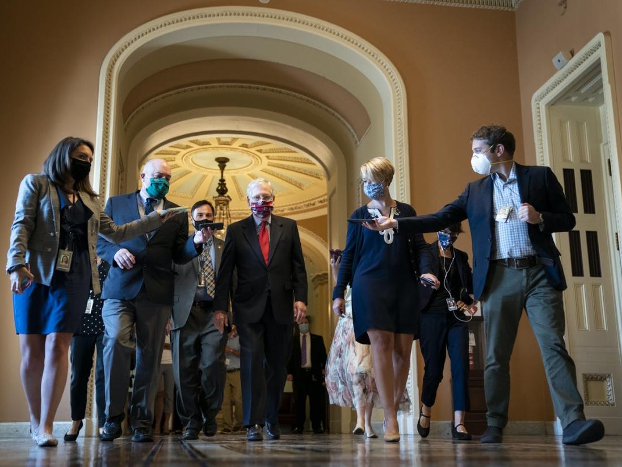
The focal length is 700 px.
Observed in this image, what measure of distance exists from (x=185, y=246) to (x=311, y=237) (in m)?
11.4

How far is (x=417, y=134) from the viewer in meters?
6.39

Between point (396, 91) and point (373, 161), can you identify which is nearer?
point (373, 161)

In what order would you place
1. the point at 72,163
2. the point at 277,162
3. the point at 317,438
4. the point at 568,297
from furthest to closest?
the point at 277,162 → the point at 568,297 → the point at 317,438 → the point at 72,163

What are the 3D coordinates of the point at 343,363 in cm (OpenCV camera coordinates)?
(24, 94, 505)

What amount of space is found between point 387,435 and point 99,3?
4.79m

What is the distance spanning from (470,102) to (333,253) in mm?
2977

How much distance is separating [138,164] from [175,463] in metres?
7.59

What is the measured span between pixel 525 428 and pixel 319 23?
4.04 meters

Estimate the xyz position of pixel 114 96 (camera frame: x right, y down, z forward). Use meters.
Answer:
(-1.69, -1.18, 6.04)

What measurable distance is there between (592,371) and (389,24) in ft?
12.0

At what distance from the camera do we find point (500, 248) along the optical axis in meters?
3.15

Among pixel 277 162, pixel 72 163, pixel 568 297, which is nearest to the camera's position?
pixel 72 163

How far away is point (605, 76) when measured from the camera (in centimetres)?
521

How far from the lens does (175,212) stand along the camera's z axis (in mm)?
3437

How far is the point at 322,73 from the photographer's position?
289 inches

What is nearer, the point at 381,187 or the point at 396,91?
the point at 381,187

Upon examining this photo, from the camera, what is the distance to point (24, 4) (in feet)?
20.1

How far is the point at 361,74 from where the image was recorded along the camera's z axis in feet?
22.7

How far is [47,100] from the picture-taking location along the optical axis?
19.4 ft

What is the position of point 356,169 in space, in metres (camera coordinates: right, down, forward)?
(0.54, -0.77, 8.32)

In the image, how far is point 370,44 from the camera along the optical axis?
6587mm

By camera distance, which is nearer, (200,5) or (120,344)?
(120,344)
